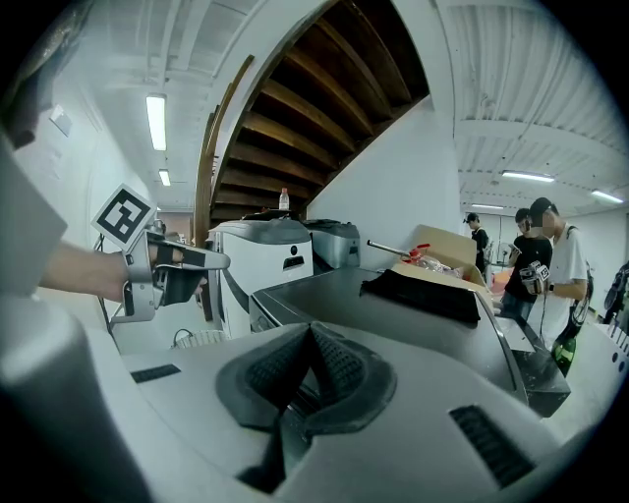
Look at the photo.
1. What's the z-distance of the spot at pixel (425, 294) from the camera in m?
0.381 m
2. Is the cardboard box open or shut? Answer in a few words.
Open, with its flap up
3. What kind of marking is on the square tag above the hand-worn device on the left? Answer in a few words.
A black-and-white square code pattern
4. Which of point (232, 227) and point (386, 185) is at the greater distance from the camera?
point (386, 185)
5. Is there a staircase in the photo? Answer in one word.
Yes
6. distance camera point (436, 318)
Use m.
0.265 m
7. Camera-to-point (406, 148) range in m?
1.173 m
